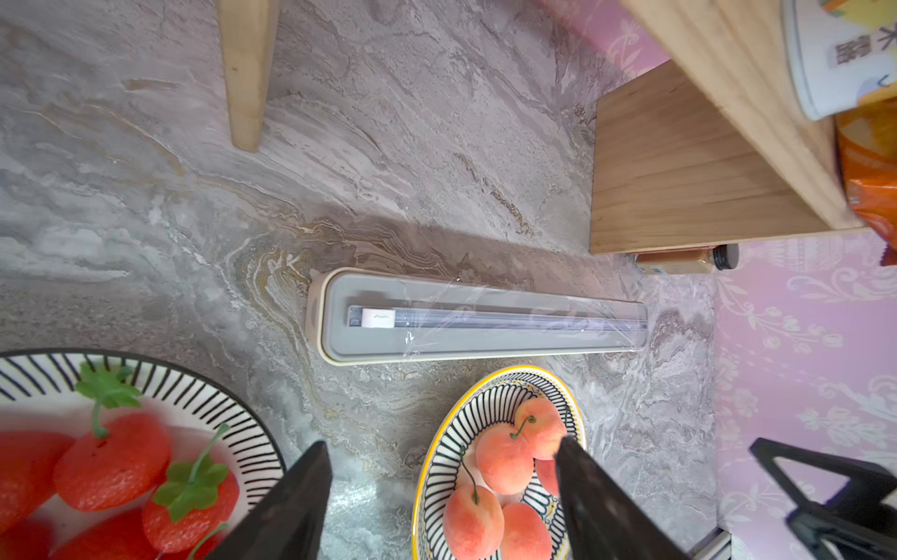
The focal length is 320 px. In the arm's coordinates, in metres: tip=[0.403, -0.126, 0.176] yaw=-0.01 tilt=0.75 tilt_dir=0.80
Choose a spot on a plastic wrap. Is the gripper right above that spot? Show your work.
Plastic wrap: at (510, 315)
Where the gripper would land: (325, 358)
Gap right in the picture ≈ 0.122 m
Gap up in the picture ≈ 0.028 m
Picture right, in the arm's axes = (cos(yaw), sin(yaw)) = (cos(-0.01), sin(-0.01)) = (1.000, -0.010)
Picture up, in the arm's axes = (-sin(yaw), cos(yaw)) = (0.010, 1.000)
Move = gap right × picture right + gap up × picture up = 0.122 × (1.000, -0.010) + 0.028 × (0.010, 1.000) = (0.122, 0.027) m
New position = tip + move = (0.403, -0.126) + (0.122, 0.027) = (0.525, -0.099) m
Distance to move = √(0.122² + 0.027²) = 0.125 m
Lined up (within 0.02 m)? 0.125 ≥ 0.02, so no
